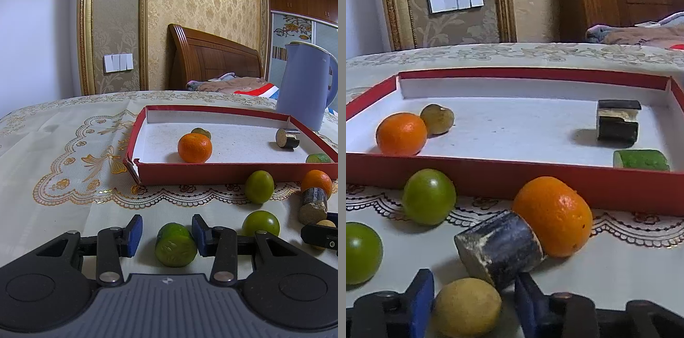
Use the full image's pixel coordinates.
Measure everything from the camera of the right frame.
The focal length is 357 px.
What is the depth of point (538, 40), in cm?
118.3
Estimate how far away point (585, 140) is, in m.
0.286
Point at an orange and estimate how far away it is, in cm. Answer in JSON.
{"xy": [554, 216], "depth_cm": 16.6}
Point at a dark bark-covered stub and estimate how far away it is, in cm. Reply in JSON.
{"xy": [501, 248], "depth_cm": 15.8}
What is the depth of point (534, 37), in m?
1.168
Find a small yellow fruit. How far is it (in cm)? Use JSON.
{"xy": [467, 307], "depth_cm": 14.2}
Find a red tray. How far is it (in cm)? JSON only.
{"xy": [503, 179], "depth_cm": 21.9}
